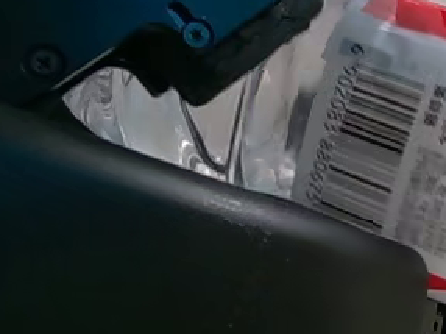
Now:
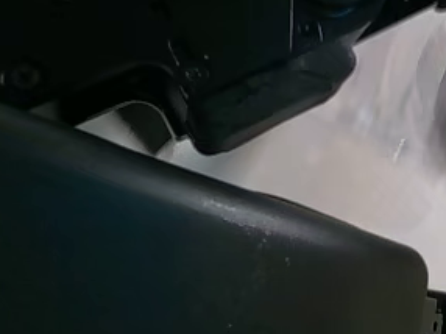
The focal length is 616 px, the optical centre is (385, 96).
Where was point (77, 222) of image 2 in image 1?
on the gripper
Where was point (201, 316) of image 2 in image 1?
on the gripper
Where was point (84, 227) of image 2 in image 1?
on the gripper
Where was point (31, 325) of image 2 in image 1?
on the gripper
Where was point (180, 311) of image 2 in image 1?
on the gripper
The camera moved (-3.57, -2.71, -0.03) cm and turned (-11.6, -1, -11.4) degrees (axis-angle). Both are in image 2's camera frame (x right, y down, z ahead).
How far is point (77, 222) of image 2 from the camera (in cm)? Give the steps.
Match in image 1: it moves with the camera, so can't triangulate
Depth: about 5.3 cm
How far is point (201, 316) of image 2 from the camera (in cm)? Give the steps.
Match in image 1: it moves with the camera, so can't triangulate
Depth: about 6.1 cm
